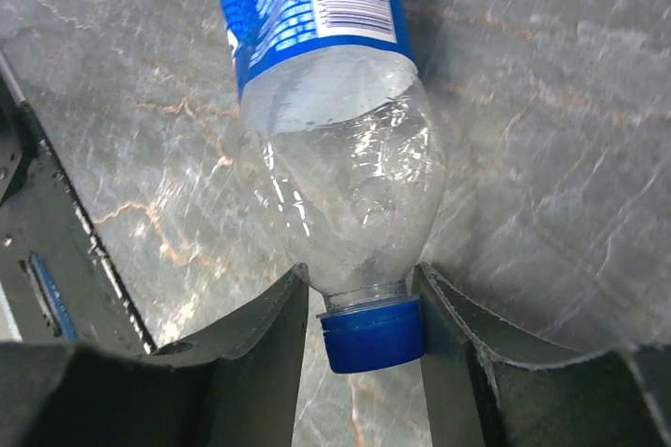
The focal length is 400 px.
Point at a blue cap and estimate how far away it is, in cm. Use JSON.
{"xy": [374, 339], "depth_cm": 11.3}
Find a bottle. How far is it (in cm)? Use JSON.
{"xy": [341, 172], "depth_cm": 11.5}
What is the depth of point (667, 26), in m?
0.118
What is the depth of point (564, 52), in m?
0.132
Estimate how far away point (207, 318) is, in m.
0.209
